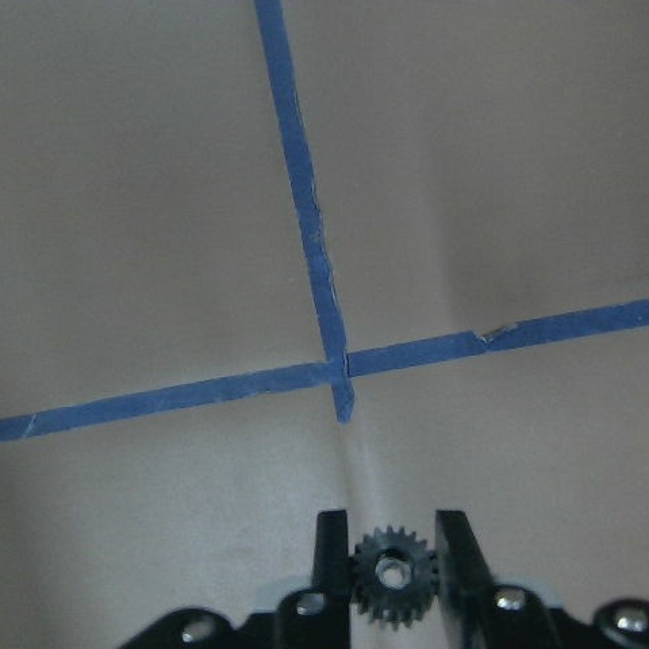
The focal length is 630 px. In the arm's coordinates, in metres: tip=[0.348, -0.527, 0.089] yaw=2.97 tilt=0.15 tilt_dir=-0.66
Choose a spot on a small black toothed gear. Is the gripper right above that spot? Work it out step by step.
Small black toothed gear: at (388, 553)
Going straight down, the gripper lands at: (391, 550)
Offset right in the picture ~ 0.000 m
Offset up in the picture ~ 0.001 m
Picture right, in the arm's axes = (cos(yaw), sin(yaw)) = (cos(2.97), sin(2.97)) = (-0.985, 0.171)
Picture up, in the arm's axes = (-sin(yaw), cos(yaw)) = (-0.171, -0.985)
Move = offset right * picture right + offset up * picture up = 0.000 * (-0.985, 0.171) + 0.001 * (-0.171, -0.985) = (0.000, -0.001) m
New position = tip + move = (0.348, -0.527) + (0.000, -0.001) = (0.348, -0.528) m
Distance to move = sqrt(0.000**2 + (-0.001)**2) = 0.001 m
Lined up (within 0.02 m)? 0.001 < 0.02, so yes
